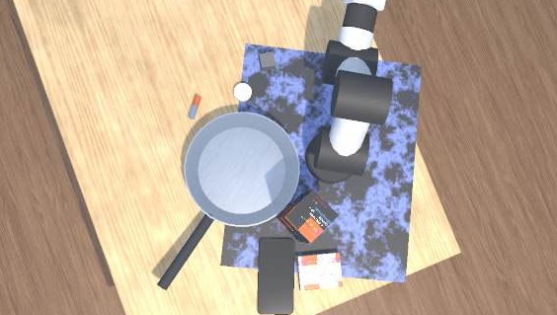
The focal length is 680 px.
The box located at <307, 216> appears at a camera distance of 1.25 metres.
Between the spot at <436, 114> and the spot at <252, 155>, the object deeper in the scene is the spot at <436, 114>.
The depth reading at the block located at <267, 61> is 1.46 metres.
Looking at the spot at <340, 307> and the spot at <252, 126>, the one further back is the spot at <340, 307>.
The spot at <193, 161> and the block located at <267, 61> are 0.27 metres apart.
